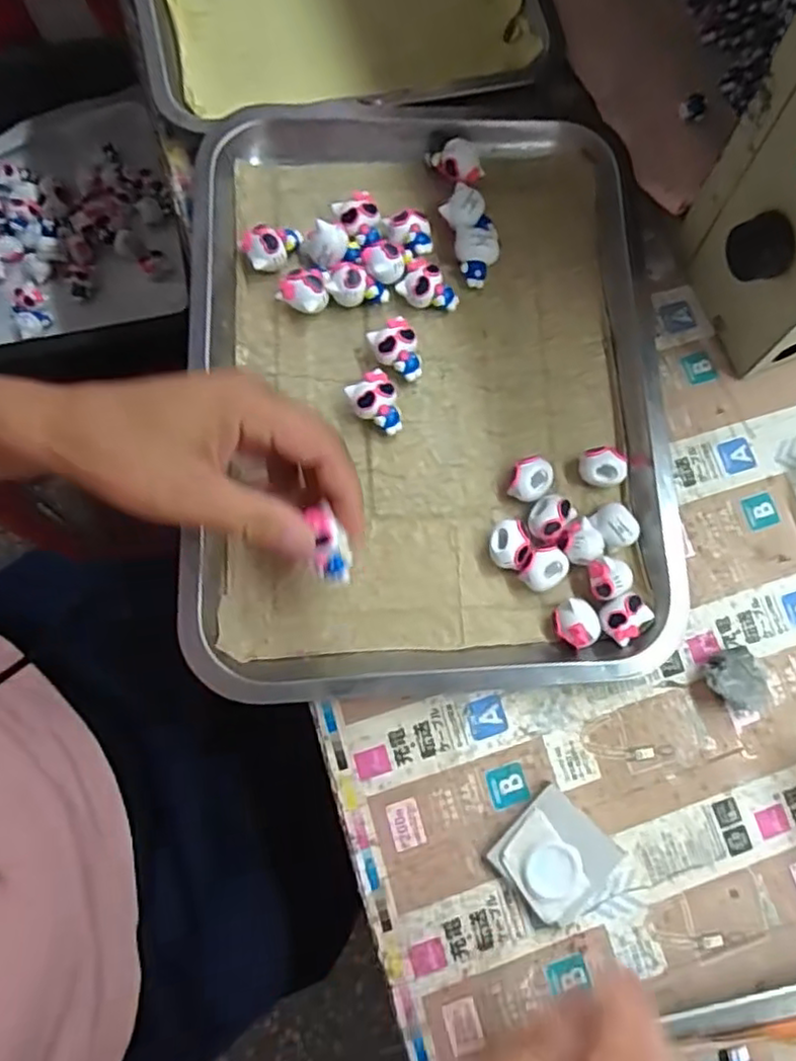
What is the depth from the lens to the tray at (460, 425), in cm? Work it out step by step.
Edges: (434, 107), (434, 694)
Physical span across the view ≈ 34.0 cm
Span in pixels = 694 - 107 = 587 px
Focal length ≈ 670 px
Depth = focal length × physical span / span in pixels = 670 × 34.0 / 587 = 38.8 cm
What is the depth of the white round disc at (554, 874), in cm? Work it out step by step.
Edges: (521, 871), (584, 872)
Physical span across the view ≈ 3.1 cm
Span in pixels = √((584 - 521)² + (872 - 871)²) = 63 px
Depth = focal length × physical span / span in pixels = 670 × 3.1 / 63 = 33.0 cm
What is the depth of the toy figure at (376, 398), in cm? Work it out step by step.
Edges: (361, 377), (399, 431)
Physical span across the view ≈ 3.7 cm
Span in pixels = √((399 - 361)² + (431 - 377)²) = 66 px
Depth = focal length × physical span / span in pixels = 670 × 3.7 / 66 = 37.6 cm
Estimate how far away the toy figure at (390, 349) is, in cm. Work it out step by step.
Edges: (383, 325), (418, 379)
Physical span across the view ≈ 3.6 cm
Span in pixels = √((418 - 383)² + (379 - 325)²) = 64 px
Depth = focal length × physical span / span in pixels = 670 × 3.6 / 64 = 37.7 cm
